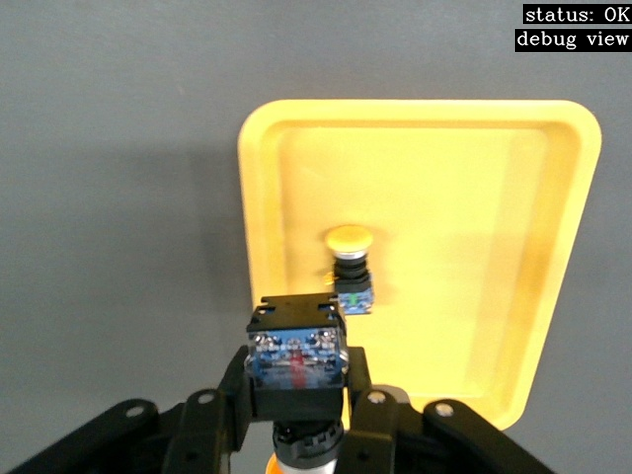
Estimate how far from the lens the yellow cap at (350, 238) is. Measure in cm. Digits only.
31.9
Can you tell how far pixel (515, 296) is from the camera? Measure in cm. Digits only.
35.9
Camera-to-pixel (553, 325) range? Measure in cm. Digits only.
37.5
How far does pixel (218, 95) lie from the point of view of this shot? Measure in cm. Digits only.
30.2
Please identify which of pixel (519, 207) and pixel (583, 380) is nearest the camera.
pixel (519, 207)
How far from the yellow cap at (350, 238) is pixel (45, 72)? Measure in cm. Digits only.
27.7
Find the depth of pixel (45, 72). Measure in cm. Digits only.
30.1
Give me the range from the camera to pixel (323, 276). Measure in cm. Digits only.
36.2
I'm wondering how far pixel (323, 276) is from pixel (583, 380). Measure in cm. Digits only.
30.2
